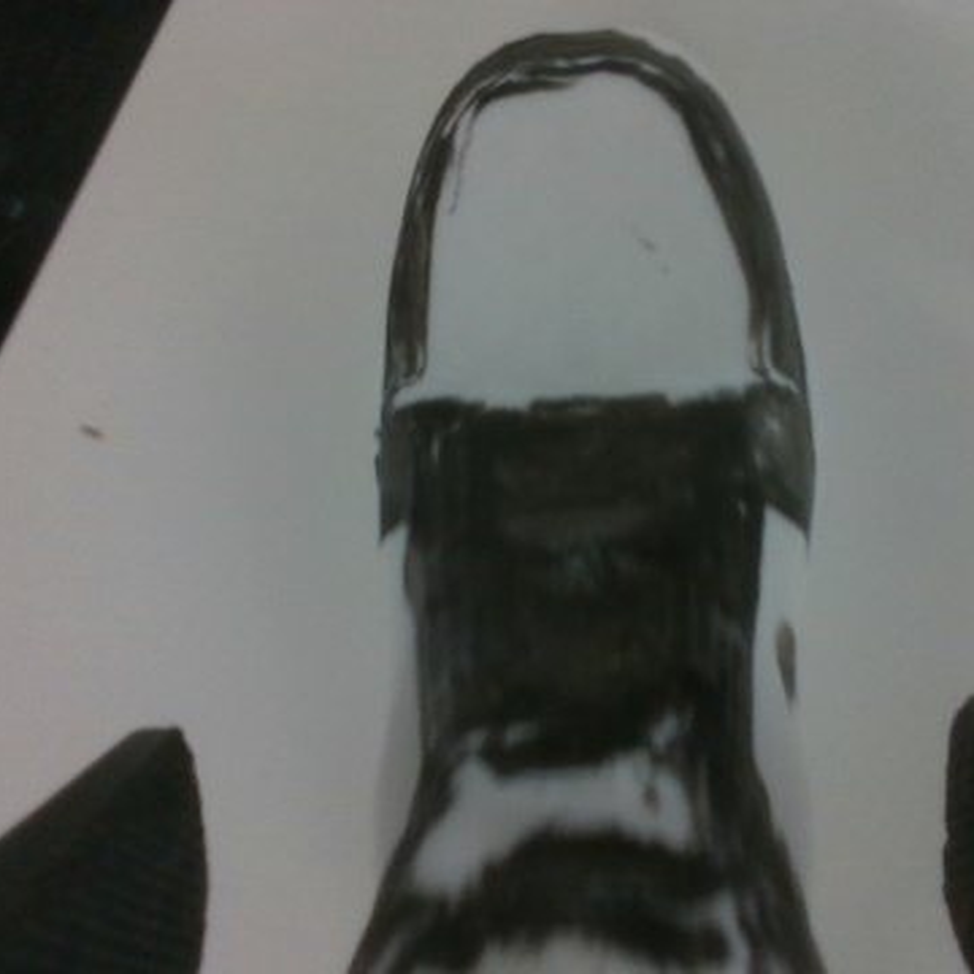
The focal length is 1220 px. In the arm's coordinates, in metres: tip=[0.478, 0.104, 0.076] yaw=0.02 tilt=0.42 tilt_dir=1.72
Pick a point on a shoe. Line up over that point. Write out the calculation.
Shoe: at (588, 542)
Going straight down, the gripper lands at: (598, 787)
Offset right in the image ≈ 0.000 m
Offset up in the image ≈ 0.024 m
Image right, in the arm's axes = (cos(yaw), sin(yaw)) = (cos(0.02), sin(0.02)) = (1.000, 0.020)
Image up, in the arm's axes = (-sin(yaw), cos(yaw)) = (-0.020, 1.000)
Move = offset right × image right + offset up × image up = 0.000 × (1.000, 0.020) + 0.024 × (-0.020, 1.000) = (0.000, 0.024) m
New position = tip + move = (0.478, 0.104) + (0.000, 0.024) = (0.478, 0.128) m
Length of the move = √(0.000² + 0.024²) = 0.024 m
Lined up to begin with (within 0.02 m)? 0.024 ≥ 0.02, so no
